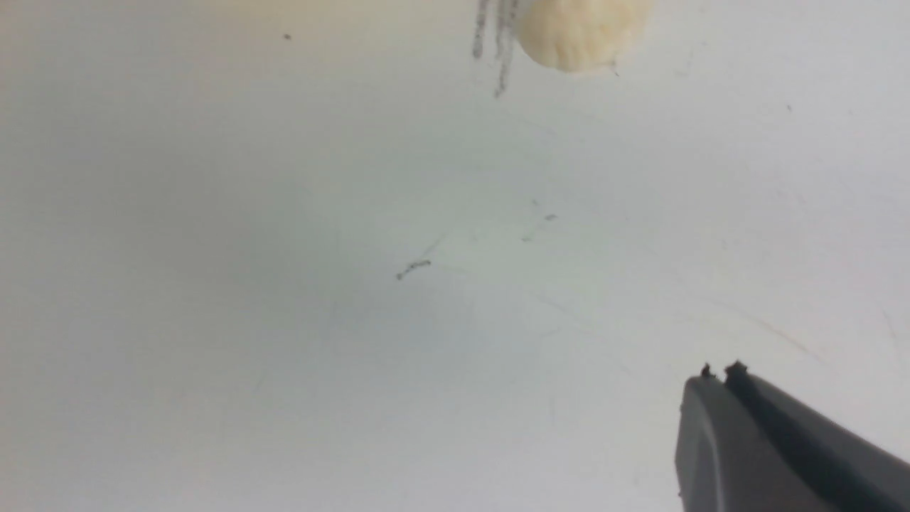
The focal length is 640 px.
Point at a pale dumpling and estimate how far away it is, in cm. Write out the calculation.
Position in the image: (576, 33)
Edges: (517, 36), (636, 36)
Span in the image = 636 - 517 = 119 px
Actual span ≈ 4.8 cm
Distance from the camera = focal length × actual span / span in the image = 640 × 4.8 / 119 = 25.8 cm
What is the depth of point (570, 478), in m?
0.231
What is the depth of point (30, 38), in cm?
35.9
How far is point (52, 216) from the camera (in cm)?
32.9
